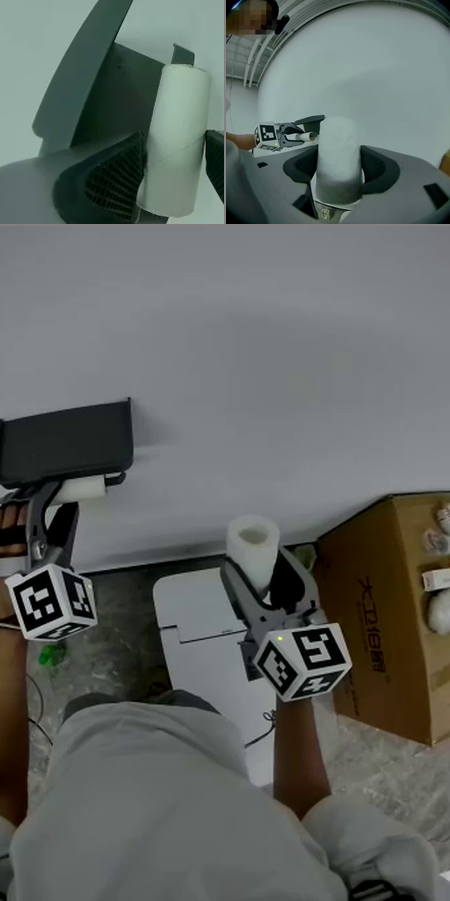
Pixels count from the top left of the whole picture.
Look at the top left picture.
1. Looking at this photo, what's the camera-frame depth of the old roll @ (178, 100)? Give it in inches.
about 3.8 in
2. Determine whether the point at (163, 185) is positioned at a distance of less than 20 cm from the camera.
yep
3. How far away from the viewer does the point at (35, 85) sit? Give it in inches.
about 6.6 in
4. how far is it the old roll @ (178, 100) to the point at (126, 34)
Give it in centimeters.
about 13.3 cm
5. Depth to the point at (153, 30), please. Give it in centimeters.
about 19.3 cm
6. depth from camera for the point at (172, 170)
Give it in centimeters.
about 9.4 cm
